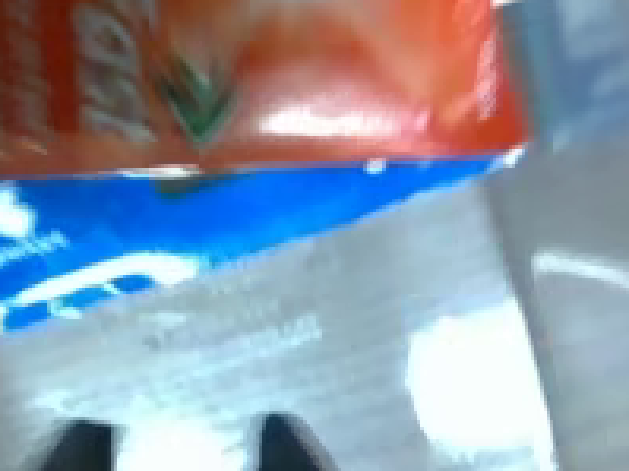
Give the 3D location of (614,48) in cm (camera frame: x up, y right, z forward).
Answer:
(3.8, 5.9, 21.2)

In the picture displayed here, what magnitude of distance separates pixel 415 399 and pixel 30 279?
0.089 metres

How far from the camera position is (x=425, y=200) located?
0.208m

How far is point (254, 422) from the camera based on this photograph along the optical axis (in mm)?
213

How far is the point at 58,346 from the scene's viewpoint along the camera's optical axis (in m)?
0.201

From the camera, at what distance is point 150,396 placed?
20.7 centimetres

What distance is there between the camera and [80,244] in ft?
0.540

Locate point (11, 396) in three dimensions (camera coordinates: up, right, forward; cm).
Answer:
(-3.2, -6.0, 20.2)

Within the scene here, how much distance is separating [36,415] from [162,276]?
5.3cm

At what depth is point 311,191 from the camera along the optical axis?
0.169 m

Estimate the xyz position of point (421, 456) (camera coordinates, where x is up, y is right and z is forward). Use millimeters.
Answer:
(-44, 20, 221)

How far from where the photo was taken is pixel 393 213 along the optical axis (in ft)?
0.680

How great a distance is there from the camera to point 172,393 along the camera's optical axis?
208 millimetres

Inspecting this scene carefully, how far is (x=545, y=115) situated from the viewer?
0.694ft
